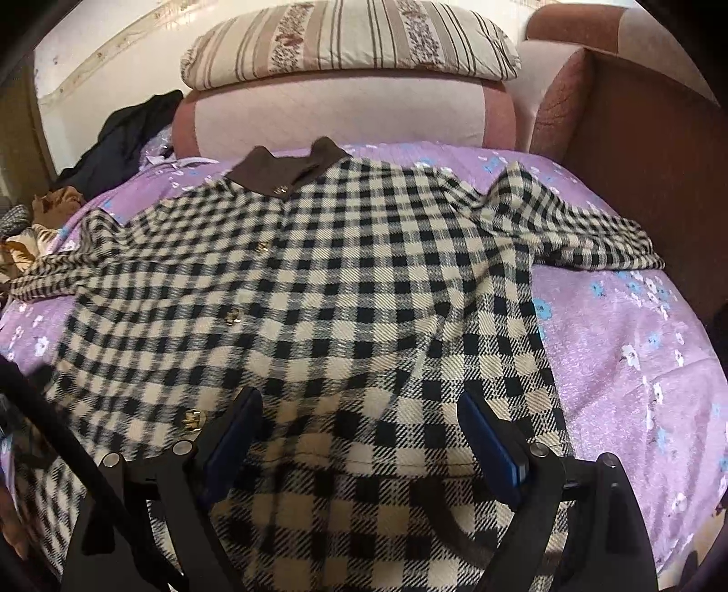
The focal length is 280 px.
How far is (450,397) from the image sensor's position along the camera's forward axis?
0.152 m

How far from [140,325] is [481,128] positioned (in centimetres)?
68.3

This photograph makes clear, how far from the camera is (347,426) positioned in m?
0.125

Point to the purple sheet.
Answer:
[636,345]

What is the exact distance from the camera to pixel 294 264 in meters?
0.235

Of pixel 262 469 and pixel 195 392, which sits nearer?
pixel 262 469

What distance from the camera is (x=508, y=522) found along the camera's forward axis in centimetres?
9.8

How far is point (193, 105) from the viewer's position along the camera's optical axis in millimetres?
426

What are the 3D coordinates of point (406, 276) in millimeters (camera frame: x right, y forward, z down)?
(36, 217, -29)

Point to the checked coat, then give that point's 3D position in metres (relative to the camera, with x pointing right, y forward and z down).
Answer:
(346, 283), at (-0.011, 0.217, -0.024)

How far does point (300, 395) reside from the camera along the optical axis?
15.2cm

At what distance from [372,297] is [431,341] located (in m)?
0.057

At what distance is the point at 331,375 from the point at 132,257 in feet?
0.924

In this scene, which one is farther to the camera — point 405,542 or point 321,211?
point 321,211

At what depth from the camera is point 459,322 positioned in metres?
0.181

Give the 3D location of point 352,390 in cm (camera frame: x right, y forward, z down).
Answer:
(-0.4, 14.3, 4.0)

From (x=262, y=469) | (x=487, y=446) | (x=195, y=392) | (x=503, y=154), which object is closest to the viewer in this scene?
(x=487, y=446)

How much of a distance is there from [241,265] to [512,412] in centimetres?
23.9

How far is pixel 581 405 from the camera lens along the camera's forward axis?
0.136 metres
